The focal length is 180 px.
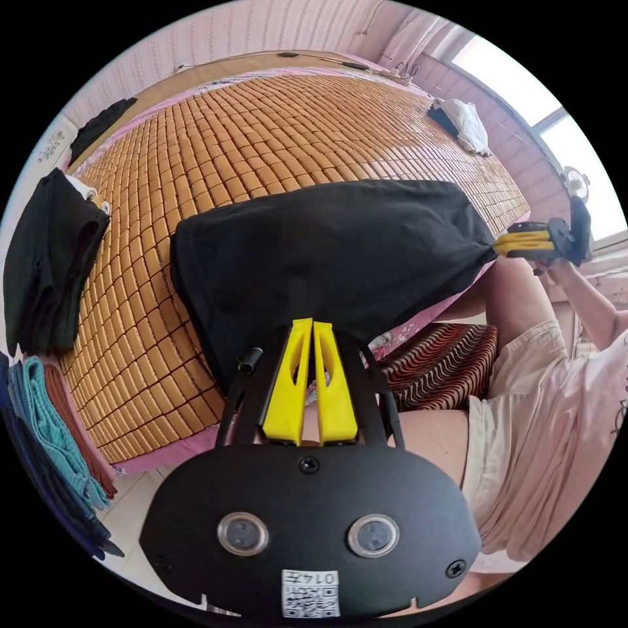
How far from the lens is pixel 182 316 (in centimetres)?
19.5

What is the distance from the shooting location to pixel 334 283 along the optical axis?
0.210 metres

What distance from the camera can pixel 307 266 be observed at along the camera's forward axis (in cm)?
20.1

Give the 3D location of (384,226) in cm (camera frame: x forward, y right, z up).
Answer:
(21.8, 9.2, 12.5)

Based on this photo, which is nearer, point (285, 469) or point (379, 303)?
point (285, 469)

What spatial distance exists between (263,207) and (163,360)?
23.3cm

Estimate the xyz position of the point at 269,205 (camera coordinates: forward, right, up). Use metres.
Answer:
(0.194, -0.056, 0.138)

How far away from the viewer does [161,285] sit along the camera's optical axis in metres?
0.191

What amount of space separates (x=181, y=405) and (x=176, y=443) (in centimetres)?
7.5

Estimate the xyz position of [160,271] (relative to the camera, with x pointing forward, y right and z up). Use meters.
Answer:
(0.191, -0.212, 0.067)

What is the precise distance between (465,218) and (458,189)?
0.091 m

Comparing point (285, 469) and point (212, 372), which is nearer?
point (285, 469)

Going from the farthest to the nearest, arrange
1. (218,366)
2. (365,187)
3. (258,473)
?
(365,187) → (218,366) → (258,473)

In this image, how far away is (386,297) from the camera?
23.0 centimetres

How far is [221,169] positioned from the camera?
21.6cm

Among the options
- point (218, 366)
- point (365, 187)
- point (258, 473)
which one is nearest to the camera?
point (258, 473)

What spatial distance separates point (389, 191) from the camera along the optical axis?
234 millimetres

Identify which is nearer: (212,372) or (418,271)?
(212,372)

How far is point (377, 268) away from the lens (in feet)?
0.723

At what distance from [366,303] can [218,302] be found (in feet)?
0.571

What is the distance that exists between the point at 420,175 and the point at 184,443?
66.1cm

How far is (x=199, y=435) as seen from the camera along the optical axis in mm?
193

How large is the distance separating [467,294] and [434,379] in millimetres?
378
